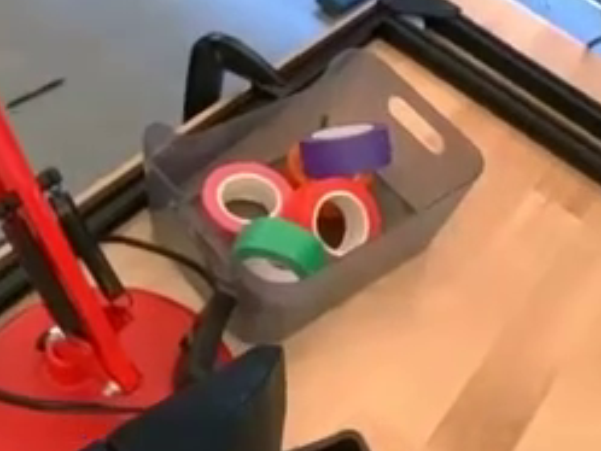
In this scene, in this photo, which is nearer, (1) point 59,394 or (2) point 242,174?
(1) point 59,394

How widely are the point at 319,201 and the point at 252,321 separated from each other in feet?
0.30

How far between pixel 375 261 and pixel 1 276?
8.78 inches

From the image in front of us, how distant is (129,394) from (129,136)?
1.41 metres

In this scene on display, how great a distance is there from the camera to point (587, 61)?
0.75 meters

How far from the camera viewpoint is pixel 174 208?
0.47m

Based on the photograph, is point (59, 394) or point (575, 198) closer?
point (59, 394)

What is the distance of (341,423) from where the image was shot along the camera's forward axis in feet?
1.54

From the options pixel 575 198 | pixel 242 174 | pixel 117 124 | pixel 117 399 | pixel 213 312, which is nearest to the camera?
pixel 117 399

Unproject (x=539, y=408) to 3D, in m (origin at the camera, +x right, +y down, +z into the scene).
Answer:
(0.159, 0.122, 0.503)

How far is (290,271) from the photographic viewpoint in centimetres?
47.7

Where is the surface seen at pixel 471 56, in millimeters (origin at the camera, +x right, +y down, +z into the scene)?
(160, -156, 715)

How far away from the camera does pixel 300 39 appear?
2.09 metres

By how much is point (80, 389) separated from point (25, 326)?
2.27 inches

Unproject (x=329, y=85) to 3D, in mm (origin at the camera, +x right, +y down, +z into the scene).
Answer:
(23, -105, 590)

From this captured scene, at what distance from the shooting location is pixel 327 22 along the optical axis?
7.072ft

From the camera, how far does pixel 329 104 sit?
602mm

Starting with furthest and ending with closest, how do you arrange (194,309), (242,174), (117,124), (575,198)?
1. (117,124)
2. (575,198)
3. (242,174)
4. (194,309)

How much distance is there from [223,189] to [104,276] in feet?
0.56

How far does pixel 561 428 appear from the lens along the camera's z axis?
49.7 cm

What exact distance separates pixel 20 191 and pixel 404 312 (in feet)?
0.92

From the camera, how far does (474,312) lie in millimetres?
543

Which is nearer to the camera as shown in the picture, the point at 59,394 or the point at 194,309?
the point at 59,394
